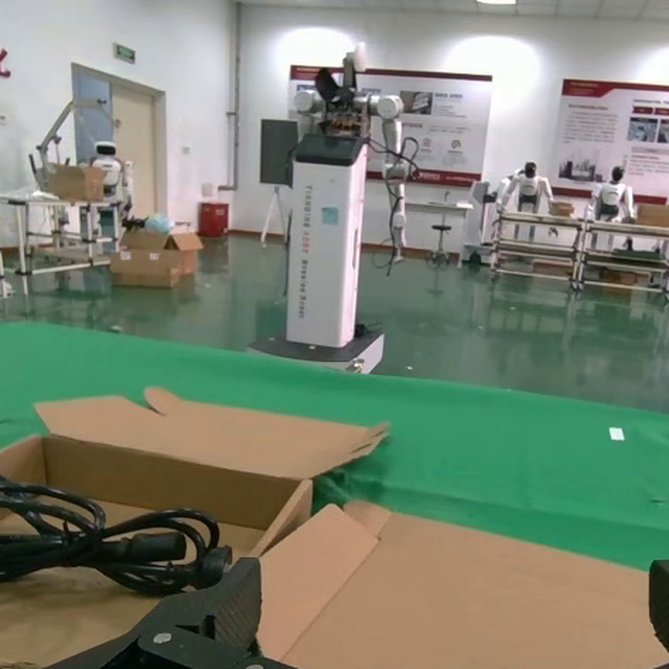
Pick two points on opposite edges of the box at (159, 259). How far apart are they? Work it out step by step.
Real size ≈ 71.9 cm
Endpoints: (112, 257), (196, 262)
Size in the image = √((196 - 112)² + (262 - 257)²) = 84 px
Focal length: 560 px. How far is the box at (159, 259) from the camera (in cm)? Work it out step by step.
Depth = focal length · real size / size in the image = 560 · 71.9 / 84 = 479.3 cm
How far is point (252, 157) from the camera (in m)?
7.05
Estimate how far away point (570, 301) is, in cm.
529.1
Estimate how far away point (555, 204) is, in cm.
616.0
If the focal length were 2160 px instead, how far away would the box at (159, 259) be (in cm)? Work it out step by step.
Depth = focal length · real size / size in the image = 2160 · 71.9 / 84 = 1848.9 cm
